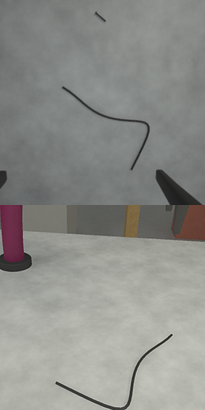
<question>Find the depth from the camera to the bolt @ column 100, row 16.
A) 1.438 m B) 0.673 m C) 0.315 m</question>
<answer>C</answer>
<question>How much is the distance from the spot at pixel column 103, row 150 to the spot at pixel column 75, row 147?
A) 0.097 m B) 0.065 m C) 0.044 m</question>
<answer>B</answer>
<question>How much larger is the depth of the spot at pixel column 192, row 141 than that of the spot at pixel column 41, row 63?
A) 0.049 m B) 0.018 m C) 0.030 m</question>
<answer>A</answer>
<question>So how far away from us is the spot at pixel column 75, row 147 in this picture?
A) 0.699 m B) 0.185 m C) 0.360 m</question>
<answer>C</answer>
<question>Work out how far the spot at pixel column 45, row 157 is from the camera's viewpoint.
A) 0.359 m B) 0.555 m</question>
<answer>A</answer>
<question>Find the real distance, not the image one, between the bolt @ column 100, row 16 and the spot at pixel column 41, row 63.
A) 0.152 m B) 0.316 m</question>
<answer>A</answer>
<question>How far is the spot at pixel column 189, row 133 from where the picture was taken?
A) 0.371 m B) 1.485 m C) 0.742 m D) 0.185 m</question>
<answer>A</answer>
